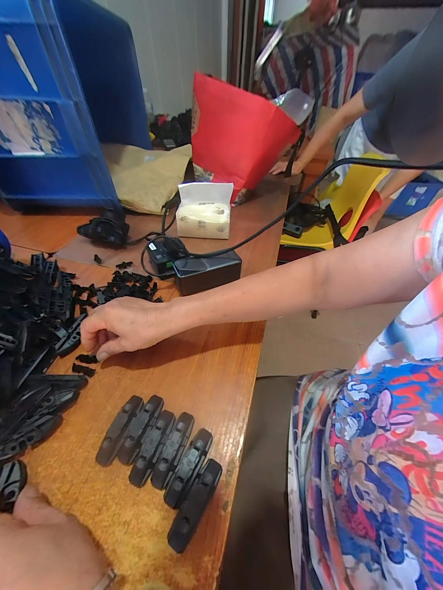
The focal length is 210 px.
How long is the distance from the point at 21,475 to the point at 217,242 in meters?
0.52

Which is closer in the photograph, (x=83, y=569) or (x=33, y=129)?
(x=83, y=569)

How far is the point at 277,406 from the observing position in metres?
0.39

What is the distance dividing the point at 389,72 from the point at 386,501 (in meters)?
1.13

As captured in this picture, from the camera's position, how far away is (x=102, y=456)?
241 mm

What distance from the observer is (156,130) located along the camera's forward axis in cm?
119.2

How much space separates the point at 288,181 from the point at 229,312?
2.601 feet

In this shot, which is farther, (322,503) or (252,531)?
(252,531)

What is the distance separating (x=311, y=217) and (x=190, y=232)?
736mm

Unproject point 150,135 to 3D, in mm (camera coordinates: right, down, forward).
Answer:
(-367, -831, 1117)

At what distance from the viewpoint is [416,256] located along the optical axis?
196 mm

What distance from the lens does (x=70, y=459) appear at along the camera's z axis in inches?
9.66

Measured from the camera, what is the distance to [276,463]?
1.114ft

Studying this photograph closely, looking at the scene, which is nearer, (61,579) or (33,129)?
(61,579)

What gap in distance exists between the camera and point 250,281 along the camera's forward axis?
0.997 ft

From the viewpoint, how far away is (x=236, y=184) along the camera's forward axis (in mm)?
659

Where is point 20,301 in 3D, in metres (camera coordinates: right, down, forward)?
(-0.364, 0.011, 0.389)

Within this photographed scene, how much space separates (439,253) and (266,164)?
61.8 cm

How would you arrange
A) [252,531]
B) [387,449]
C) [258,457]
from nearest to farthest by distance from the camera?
[387,449] → [252,531] → [258,457]

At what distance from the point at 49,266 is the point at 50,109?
351 millimetres

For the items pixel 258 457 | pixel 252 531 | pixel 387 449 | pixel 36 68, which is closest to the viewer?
pixel 387 449

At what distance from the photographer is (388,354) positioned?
0.696 ft

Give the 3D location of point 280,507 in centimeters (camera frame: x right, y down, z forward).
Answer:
(8.4, 30.0, 30.3)
